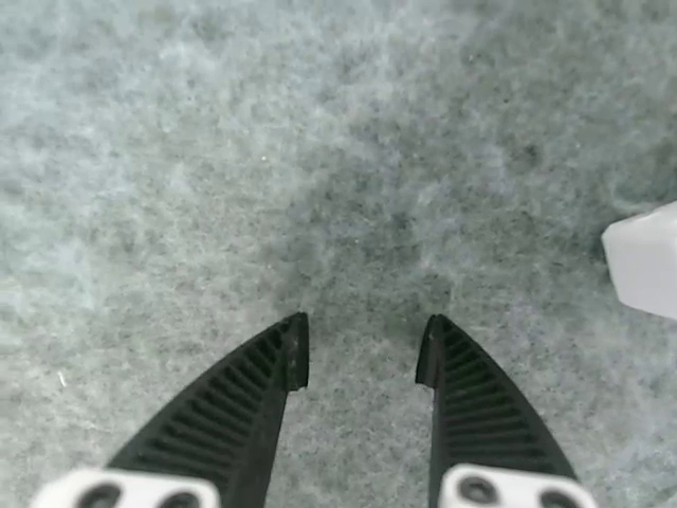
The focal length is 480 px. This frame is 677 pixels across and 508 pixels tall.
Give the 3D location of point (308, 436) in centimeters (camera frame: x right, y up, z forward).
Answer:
(-0.7, -5.3, 13.7)

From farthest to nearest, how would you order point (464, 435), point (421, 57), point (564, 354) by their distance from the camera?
point (564, 354), point (421, 57), point (464, 435)

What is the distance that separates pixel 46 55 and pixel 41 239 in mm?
44

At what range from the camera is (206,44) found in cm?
10.8

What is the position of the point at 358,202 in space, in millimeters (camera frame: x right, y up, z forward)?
(6, 11, 119)

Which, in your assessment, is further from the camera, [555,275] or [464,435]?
[555,275]

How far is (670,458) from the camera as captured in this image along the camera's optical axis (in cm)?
14.0

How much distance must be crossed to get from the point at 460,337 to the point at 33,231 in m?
0.108

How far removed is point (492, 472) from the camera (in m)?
0.076

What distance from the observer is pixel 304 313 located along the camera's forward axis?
0.125 m

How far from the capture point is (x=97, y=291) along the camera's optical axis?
12.5cm

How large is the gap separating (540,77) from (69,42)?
0.107 meters

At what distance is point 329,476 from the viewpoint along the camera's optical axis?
0.140 metres

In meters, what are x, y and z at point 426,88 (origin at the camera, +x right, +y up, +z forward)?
(0.022, 0.037, 0.112)

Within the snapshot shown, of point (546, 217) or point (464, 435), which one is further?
point (546, 217)

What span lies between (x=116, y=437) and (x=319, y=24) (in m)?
0.122

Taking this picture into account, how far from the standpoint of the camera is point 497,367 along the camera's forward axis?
10.3 centimetres

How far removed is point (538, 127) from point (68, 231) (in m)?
0.117

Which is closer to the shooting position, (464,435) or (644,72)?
(464,435)

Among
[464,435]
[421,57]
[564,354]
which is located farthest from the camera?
[564,354]

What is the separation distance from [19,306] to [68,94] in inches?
2.22

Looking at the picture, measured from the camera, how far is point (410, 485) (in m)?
0.142

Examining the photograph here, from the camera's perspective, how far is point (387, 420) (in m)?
0.136
